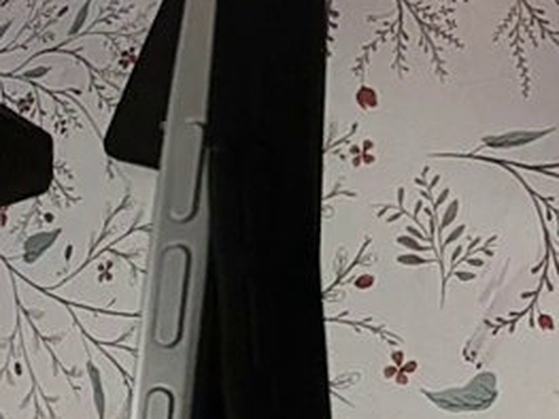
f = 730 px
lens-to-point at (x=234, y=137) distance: 3.1 inches.
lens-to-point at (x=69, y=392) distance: 13.9 inches.
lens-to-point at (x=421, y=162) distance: 11.4 inches.
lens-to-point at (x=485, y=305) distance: 10.2 inches.
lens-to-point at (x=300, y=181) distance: 3.2 inches.
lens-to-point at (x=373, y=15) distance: 12.9 inches.
